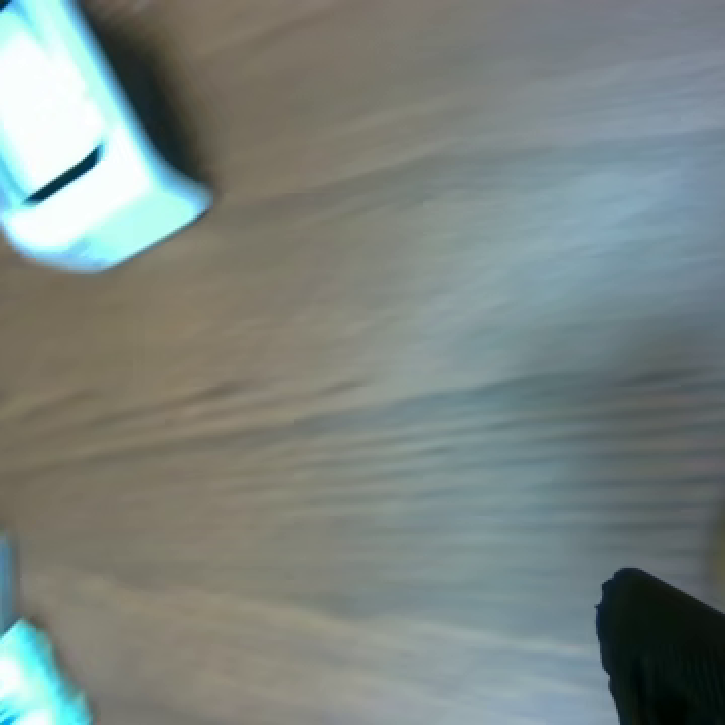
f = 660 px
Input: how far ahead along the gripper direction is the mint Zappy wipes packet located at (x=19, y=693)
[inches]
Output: ~8.5 in.
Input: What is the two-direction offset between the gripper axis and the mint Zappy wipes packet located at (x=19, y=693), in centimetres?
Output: 17.4 cm to the left, then 29.6 cm down.
